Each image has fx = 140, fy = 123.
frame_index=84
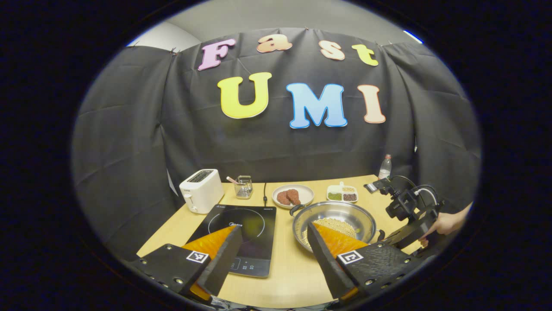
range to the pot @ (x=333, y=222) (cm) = 44.4
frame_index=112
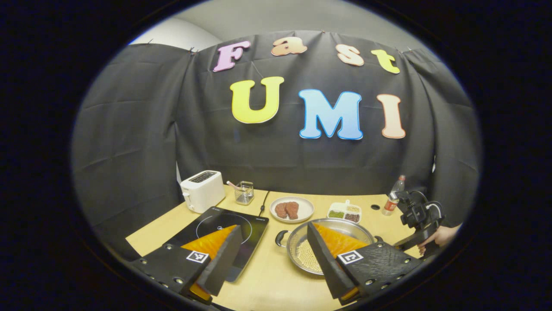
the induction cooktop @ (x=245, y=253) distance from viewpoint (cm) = 31.1
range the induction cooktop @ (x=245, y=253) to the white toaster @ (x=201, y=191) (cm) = 37.2
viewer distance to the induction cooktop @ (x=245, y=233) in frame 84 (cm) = 38.8
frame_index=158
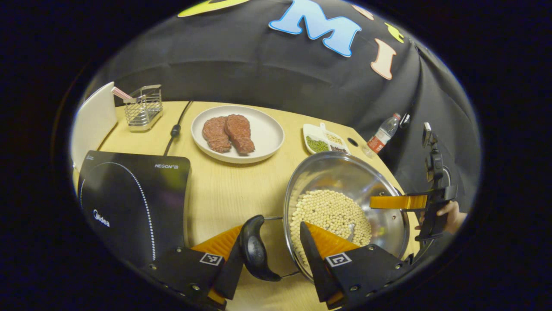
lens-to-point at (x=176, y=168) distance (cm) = 14.8
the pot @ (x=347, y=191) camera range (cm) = 24.4
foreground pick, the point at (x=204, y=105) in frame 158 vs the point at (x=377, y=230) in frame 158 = point at (x=377, y=230) in frame 158
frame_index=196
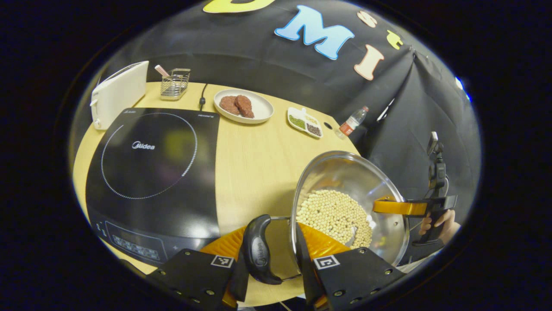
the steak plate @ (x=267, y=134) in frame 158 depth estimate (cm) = 33.4
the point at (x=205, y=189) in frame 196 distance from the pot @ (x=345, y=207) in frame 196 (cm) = 25.1
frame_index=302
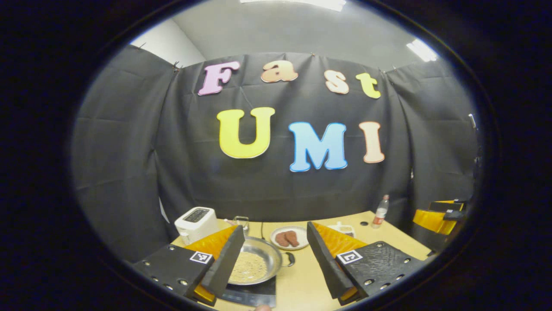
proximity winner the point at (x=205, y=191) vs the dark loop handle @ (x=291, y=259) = dark loop handle @ (x=291, y=259)
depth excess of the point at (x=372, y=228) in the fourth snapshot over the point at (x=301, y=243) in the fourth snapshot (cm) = 11.2
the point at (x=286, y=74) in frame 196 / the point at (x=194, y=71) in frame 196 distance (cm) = 42.9
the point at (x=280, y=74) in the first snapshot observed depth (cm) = 68.2
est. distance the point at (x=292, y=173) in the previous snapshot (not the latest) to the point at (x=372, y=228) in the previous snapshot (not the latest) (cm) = 25.0
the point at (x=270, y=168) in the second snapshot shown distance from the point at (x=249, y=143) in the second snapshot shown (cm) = 21.3
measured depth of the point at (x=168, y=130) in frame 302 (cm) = 73.9
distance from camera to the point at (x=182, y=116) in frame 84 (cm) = 77.4
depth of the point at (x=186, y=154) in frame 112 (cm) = 92.5
